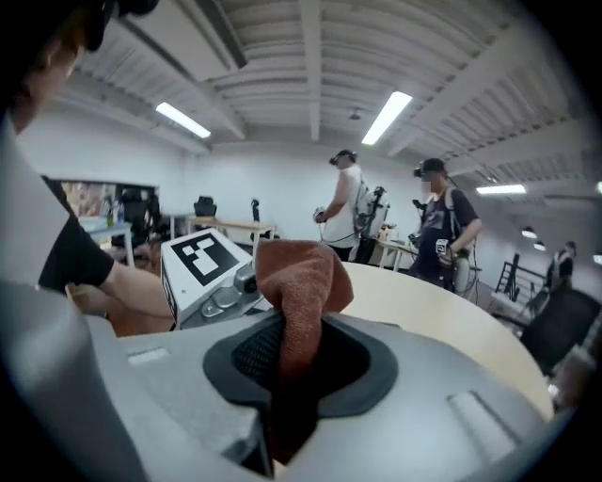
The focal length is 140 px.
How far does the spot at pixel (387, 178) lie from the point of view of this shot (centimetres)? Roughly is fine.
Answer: 293 centimetres.
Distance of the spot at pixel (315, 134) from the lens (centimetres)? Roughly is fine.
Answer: 261 centimetres.
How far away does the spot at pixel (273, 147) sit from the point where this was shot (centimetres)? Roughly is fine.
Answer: 306 centimetres.
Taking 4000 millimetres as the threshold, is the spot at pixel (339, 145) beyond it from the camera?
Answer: No.
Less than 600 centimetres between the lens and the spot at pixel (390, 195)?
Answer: Yes.
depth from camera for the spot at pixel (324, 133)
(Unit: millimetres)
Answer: 2854 millimetres.
